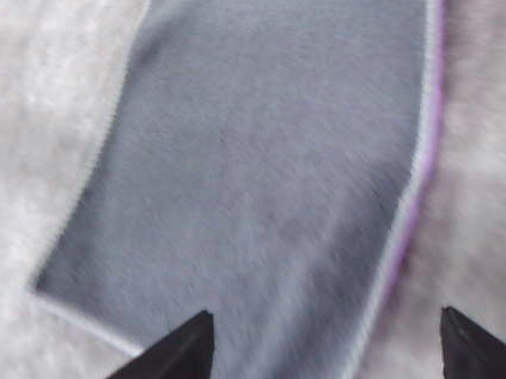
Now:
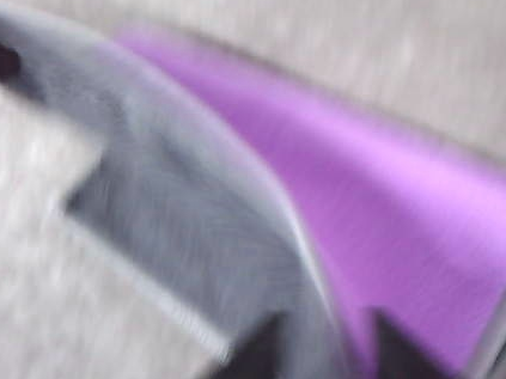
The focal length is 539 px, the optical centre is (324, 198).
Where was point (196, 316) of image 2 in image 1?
hidden
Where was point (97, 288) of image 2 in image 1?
[82, 354]
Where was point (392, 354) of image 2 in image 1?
on the gripper
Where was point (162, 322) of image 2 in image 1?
hidden
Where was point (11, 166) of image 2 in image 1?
out of view
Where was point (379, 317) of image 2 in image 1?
on the gripper
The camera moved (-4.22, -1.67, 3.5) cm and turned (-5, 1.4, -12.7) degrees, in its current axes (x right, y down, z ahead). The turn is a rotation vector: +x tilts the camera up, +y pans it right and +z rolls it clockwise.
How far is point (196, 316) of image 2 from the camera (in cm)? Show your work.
Match in image 1: hidden, so can't triangulate
Estimated depth ≈ 23.1 cm
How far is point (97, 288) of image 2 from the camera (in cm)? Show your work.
Match in image 1: (82, 354)
Lens distortion: small
Without the rotation = (82, 354) rotated by (5, -1.4, 12.7) degrees = (47, 248)
Parallax in x = 47 - 97 = -50 px
Pixels from centre = 47 - 324 = -277 px
Depth = (focal length * move right - pixels from centre * move ahead) / parallax = (539 * (-4.22) - (-277) * 3.5) / (-50) = (-2274.58 - (-969.5)) / (-50) = -1305.08 / (-50) = 26.1 cm
